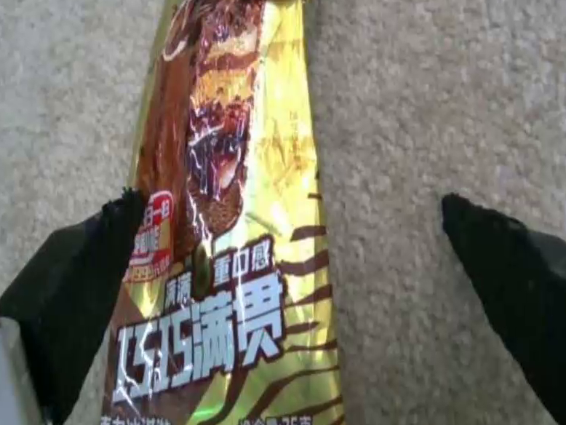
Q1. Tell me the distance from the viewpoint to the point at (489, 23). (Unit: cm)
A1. approximately 12.8 centimetres

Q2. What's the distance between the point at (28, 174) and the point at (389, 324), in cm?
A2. approximately 14.5 centimetres

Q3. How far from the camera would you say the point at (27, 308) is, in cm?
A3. approximately 6.5 centimetres

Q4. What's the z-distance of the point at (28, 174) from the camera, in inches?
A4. approximately 5.4 inches

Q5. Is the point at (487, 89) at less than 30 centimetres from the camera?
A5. yes

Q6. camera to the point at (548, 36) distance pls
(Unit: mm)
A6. approximately 124 millimetres

